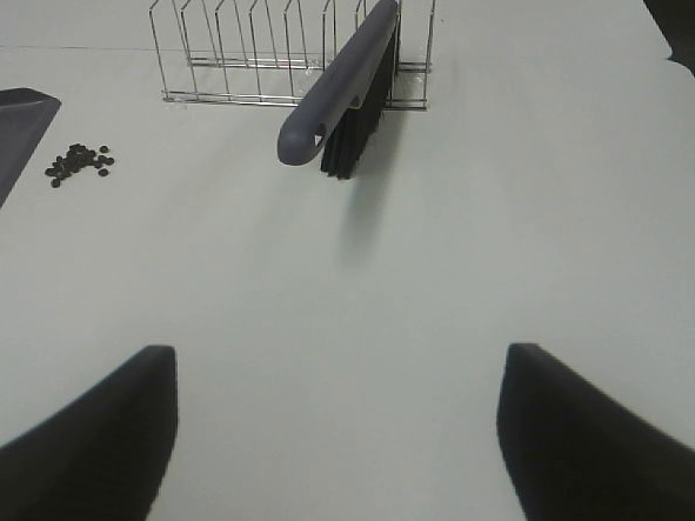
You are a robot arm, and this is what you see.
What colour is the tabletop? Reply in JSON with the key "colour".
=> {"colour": "white"}
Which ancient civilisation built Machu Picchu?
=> Machu Picchu was built by the Inca.
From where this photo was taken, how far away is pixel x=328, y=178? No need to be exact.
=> 56 cm.
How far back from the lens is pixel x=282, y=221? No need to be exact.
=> 53 cm.
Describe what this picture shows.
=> A dark brush leans against a wire rack on a pale surface, with a small pile of black bits to the left and two dark gripper fingers in the foreground.
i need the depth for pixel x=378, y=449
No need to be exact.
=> 38 cm.
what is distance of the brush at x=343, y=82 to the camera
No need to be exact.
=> 46 cm.
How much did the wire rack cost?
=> The photo doesn't show the rack's price, so I can't tell.
